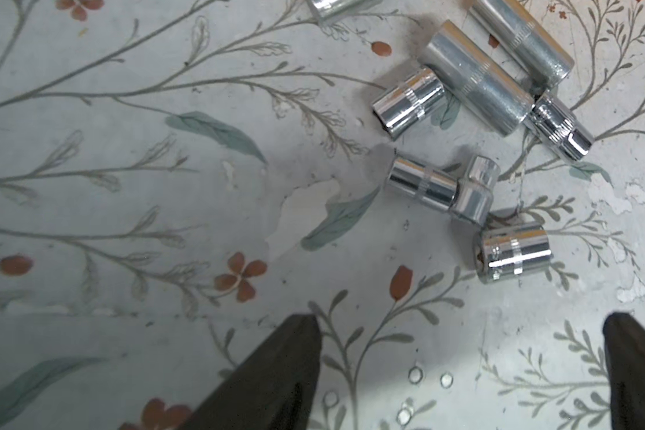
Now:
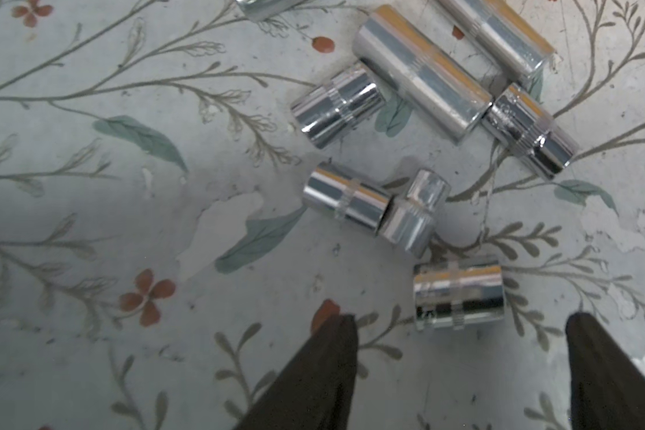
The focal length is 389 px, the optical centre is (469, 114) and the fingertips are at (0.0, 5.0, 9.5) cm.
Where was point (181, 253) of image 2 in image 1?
[269, 236]
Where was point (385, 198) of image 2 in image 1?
[453, 181]
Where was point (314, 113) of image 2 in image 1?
[395, 111]
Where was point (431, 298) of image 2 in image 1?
[499, 257]
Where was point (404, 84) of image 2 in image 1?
[468, 88]
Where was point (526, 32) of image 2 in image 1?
[556, 47]
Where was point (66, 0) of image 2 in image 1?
out of view
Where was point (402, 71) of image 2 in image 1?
[469, 79]
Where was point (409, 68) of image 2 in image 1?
[474, 76]
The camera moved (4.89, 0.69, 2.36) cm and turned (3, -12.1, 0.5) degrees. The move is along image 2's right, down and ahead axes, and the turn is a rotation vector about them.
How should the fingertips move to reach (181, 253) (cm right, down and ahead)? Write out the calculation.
Same point in image 1: (269, 236)
Lens distortion: small
Corrected for the turn = (269, 236) rotated by (-3, 12.1, -0.5) degrees = (363, 249)
Disparity in x = 363 − 181 = 182 px
Pixels from centre = 363 − 469 = -106 px
Depth = (focal length × move right − pixels from centre × move ahead) ÷ disparity = (389 × 4.89 − (-106) × 2.36) ÷ 182 = (1902.21 − (-250.16)) ÷ 182 = 2152.37 ÷ 182 = 11.8 cm
Right of the camera ≈ -8.7 cm
Down from the camera ≈ 4.0 cm
From the fingertips = (right, down, depth) − fingertips = (-8.7, 4.0, 11.8) − (0.0, 5.0, 9.5) = (-8.7, -1.0, 2.3) cm
If I closed now, would that point be between the fingertips? no
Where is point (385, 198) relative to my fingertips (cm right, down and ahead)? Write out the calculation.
Same point in image 1: (453, 181)
Lens distortion: small
Corrected for the turn = (453, 181) rotated by (-3, 12.1, -0.5) degrees = (537, 203)
Disparity in x = 537 − 385 = 152 px
Pixels from centre = 537 − 469 = 68 px
Depth = (focal length × move right − pixels from centre × move ahead) ÷ disparity = (389 × 4.89 − 68 × 2.36) ÷ 152 = (1902.21 − 160.48) ÷ 152 = 1741.73 ÷ 152 = 11.5 cm
Right of the camera ≈ -2.4 cm
Down from the camera ≈ 2.3 cm
From the fingertips = (right, down, depth) − fingertips = (-2.4, 2.3, 11.5) − (0.0, 5.0, 9.5) = (-2.4, -2.7, 2.0) cm
If I closed now, would that point be between the fingertips? no
